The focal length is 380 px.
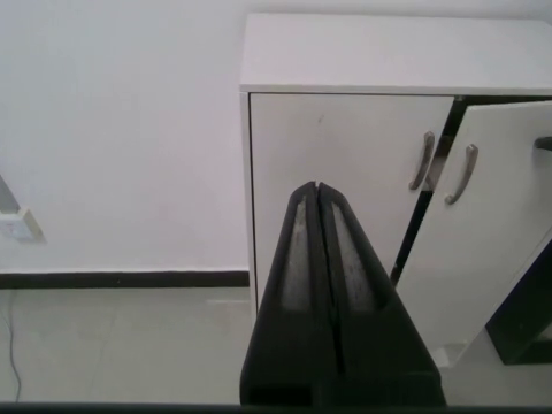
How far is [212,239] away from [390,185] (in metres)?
0.556

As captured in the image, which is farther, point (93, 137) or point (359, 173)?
point (93, 137)

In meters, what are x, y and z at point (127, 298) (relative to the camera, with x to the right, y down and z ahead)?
(-0.405, 0.250, 1.030)

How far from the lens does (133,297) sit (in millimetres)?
1033

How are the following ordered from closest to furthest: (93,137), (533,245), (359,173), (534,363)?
(359,173) < (533,245) < (93,137) < (534,363)

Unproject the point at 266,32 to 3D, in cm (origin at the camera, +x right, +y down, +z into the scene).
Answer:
(-1.2, -23.4, 50.6)

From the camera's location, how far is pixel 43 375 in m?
0.897

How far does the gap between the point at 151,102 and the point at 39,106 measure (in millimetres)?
201

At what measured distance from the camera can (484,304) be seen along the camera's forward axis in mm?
710

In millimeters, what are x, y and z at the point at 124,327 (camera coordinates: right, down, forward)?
(-390, 311, 976)

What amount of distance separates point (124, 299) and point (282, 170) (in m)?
0.762

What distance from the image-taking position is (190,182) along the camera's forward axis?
812 millimetres

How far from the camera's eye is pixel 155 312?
39.55 inches

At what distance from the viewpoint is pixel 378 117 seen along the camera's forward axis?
0.424m

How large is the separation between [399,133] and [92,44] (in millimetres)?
510

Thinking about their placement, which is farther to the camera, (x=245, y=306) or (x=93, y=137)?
(x=245, y=306)

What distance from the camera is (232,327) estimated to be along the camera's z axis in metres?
0.978

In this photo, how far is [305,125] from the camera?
423 millimetres

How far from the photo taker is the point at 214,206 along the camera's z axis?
0.862 m

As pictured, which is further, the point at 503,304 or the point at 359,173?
the point at 503,304

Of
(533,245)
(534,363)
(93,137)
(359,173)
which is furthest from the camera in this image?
(534,363)

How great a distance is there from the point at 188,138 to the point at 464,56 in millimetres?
494

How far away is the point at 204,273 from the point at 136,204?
0.274m
